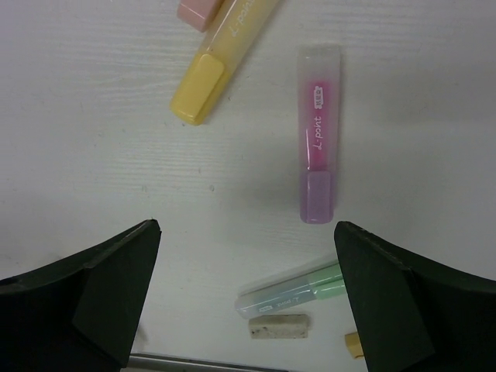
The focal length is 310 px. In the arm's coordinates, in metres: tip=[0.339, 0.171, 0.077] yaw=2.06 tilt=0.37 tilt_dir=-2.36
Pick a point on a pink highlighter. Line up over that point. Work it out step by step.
Pink highlighter: pixel (319, 62)
Where the gripper would land: (258, 165)
Gap right in the image: about 0.035 m
Gap up in the image: about 0.068 m
Image right, in the arm's axes = (cos(yaw), sin(yaw)) = (cos(2.06), sin(2.06)) = (-0.470, 0.883)
Image up, in the arm's axes = (-sin(yaw), cos(yaw)) = (-0.883, -0.470)
Move = gap right * image right + gap up * image up = 0.035 * (-0.470, 0.883) + 0.068 * (-0.883, -0.470) = (-0.076, -0.001) m
Target = tip + move = (0.339, 0.171) + (-0.076, -0.001) = (0.263, 0.170) m
Distance to move = sqrt((-0.076)^2 + (-0.001)^2) = 0.076 m
Lined up to begin with (within 0.02 m)? 0.076 >= 0.02, so no
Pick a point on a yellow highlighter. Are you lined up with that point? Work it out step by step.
Yellow highlighter: pixel (236, 25)
Where the gripper would land: (258, 165)
Gap right in the image: about -0.010 m
Gap up in the image: about 0.087 m
Image right, in the arm's axes = (cos(yaw), sin(yaw)) = (cos(2.06), sin(2.06)) = (-0.470, 0.883)
Image up, in the arm's axes = (-sin(yaw), cos(yaw)) = (-0.883, -0.470)
Move = gap right * image right + gap up * image up = -0.010 * (-0.470, 0.883) + 0.087 * (-0.883, -0.470) = (-0.072, -0.050) m
Target = tip + move = (0.339, 0.171) + (-0.072, -0.050) = (0.267, 0.121) m
Distance to move = sqrt((-0.072)^2 + (-0.050)^2) = 0.088 m
Lined up (within 0.02 m)? 0.088 >= 0.02, so no
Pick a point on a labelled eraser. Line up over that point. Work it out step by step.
Labelled eraser: pixel (266, 327)
Where the gripper would land: (258, 165)
Gap right in the image: about 0.009 m
Gap up in the image: about -0.159 m
Image right, in the arm's axes = (cos(yaw), sin(yaw)) = (cos(2.06), sin(2.06)) = (-0.470, 0.883)
Image up, in the arm's axes = (-sin(yaw), cos(yaw)) = (-0.883, -0.470)
Move = gap right * image right + gap up * image up = 0.009 * (-0.470, 0.883) + (-0.159) * (-0.883, -0.470) = (0.136, 0.083) m
Target = tip + move = (0.339, 0.171) + (0.136, 0.083) = (0.475, 0.254) m
Distance to move = sqrt(0.136^2 + 0.083^2) = 0.159 m
Lined up to begin with (within 0.02 m)? 0.159 >= 0.02, so no
